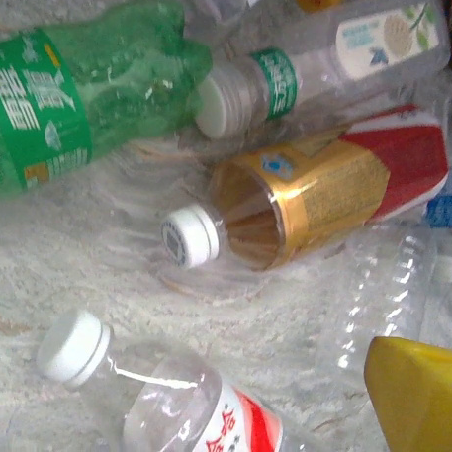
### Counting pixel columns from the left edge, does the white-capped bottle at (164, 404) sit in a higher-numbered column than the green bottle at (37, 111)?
Yes

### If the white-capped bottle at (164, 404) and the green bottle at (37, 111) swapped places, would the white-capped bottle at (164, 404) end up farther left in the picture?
Yes

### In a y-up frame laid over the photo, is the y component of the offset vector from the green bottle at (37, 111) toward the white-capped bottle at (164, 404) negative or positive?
Negative

